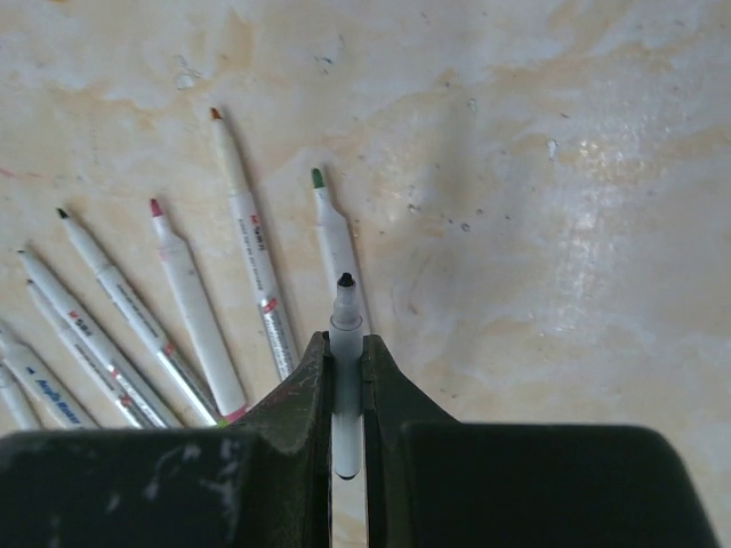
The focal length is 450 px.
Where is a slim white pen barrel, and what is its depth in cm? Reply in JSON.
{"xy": [174, 251], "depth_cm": 19.5}
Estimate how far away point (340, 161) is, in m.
0.169
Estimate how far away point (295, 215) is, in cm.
18.2
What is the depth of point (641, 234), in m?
0.153
